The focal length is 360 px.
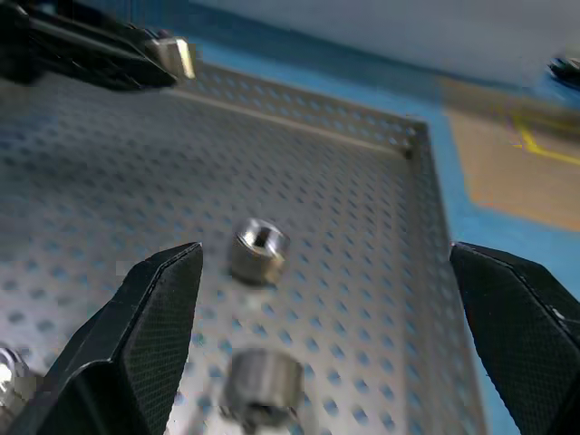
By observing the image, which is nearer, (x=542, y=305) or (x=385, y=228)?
(x=542, y=305)

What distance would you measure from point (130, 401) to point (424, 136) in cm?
36.5

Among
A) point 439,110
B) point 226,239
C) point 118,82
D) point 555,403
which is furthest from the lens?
point 439,110

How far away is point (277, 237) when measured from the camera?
0.730 ft

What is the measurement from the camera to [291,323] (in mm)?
210

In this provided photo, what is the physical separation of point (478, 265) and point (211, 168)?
250mm

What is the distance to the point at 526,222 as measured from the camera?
0.33 metres

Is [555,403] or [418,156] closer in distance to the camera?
[555,403]

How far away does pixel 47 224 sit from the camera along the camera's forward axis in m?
0.23

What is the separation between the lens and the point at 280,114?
37.8 centimetres

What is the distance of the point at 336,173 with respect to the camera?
0.33m

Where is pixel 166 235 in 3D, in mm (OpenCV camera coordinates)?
(-80, 12, 243)

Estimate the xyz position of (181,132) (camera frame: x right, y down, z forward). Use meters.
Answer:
(-0.097, -0.081, 0.337)

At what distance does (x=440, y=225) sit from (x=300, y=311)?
0.460 feet

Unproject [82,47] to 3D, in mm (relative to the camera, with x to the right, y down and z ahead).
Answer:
(-103, -87, 180)

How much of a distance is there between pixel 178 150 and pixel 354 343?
218 millimetres

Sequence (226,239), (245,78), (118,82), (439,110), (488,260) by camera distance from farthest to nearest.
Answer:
(439,110)
(245,78)
(226,239)
(118,82)
(488,260)

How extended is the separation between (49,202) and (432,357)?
26.8 cm

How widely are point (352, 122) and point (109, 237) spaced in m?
0.26

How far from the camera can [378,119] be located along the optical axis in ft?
1.20

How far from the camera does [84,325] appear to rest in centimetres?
6.4

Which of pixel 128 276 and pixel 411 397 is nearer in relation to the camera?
pixel 128 276

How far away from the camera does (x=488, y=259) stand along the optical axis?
8.4 cm
